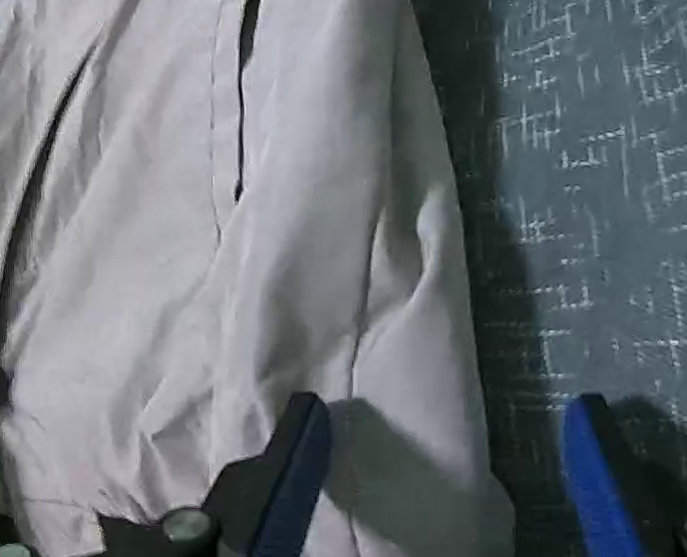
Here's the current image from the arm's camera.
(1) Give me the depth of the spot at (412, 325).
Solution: 130 millimeters
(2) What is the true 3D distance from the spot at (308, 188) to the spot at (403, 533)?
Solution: 79 millimeters
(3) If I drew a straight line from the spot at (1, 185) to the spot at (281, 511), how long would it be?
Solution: 405 millimeters
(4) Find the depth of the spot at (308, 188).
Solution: 141 millimeters
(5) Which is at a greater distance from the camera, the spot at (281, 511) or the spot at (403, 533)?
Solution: the spot at (403, 533)
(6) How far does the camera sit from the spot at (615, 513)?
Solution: 80 millimeters
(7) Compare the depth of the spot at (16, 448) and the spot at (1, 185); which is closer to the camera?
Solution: the spot at (16, 448)
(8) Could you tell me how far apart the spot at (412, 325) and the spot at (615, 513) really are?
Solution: 61 millimeters
